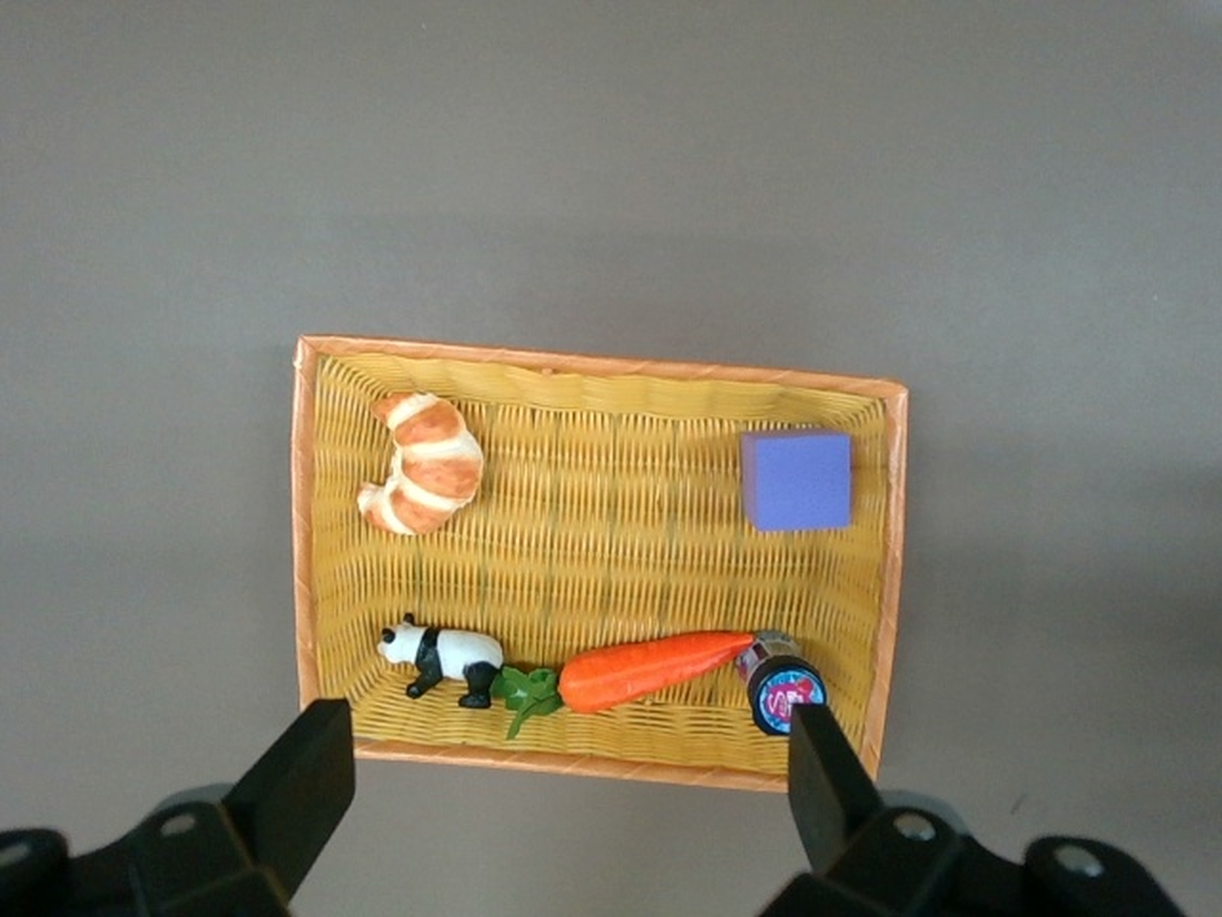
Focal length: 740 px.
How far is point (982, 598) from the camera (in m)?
0.55
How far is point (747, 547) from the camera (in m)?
0.54
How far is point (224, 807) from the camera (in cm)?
11.3
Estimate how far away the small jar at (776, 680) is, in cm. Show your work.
Actual span ≈ 4.3 cm
Opposite edges: (750, 700), (804, 660)
Span in pixels = √((804 − 750)² + (700 − 660)²) = 67 px
Depth = focal length × actual span ÷ span in pixels = 740 × 4.3 ÷ 67 = 47.5 cm
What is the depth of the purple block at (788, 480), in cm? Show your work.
Actual span ≈ 6.8 cm
Opposite edges: (743, 480), (850, 480)
Span in pixels = 850 − 743 = 107 px
Depth = focal length × actual span ÷ span in pixels = 740 × 6.8 ÷ 107 = 47.0 cm
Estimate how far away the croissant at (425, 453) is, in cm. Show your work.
Actual span ≈ 9.5 cm
Opposite edges: (411, 534), (435, 396)
Span in pixels = √((435 − 411)² + (534 − 396)²) = 140 px
Depth = focal length × actual span ÷ span in pixels = 740 × 9.5 ÷ 140 = 50.2 cm
